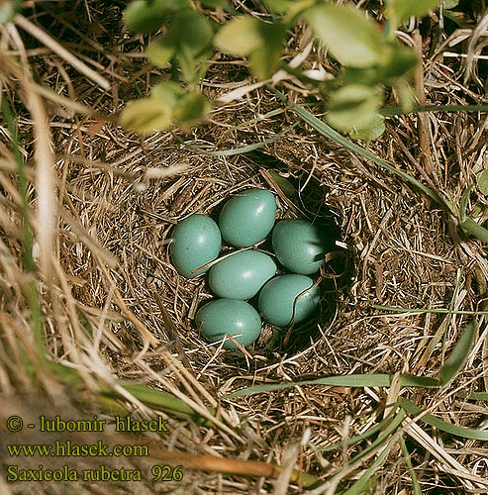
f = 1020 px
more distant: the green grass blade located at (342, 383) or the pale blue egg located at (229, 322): The pale blue egg
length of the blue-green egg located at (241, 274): 2.0 centimetres
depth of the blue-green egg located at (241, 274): 30.4 centimetres
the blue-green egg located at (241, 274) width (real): 1.4 centimetres
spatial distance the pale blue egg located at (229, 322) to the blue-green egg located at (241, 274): 1.7 centimetres
